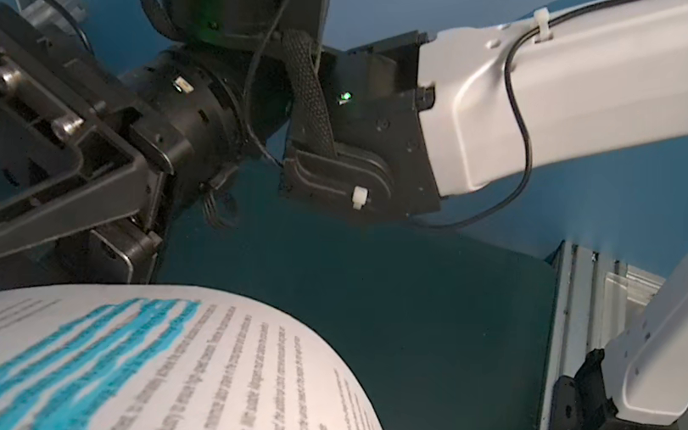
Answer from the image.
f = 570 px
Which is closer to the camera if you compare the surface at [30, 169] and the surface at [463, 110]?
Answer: the surface at [30, 169]
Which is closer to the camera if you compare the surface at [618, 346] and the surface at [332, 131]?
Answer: the surface at [332, 131]
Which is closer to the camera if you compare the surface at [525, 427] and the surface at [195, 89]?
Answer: the surface at [195, 89]
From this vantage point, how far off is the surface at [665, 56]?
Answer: roughly 0.252 meters
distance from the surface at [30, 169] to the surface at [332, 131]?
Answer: roughly 0.130 meters
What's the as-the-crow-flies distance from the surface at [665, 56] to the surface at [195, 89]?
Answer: roughly 0.199 meters
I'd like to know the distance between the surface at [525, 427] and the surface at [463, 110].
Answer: roughly 0.401 meters
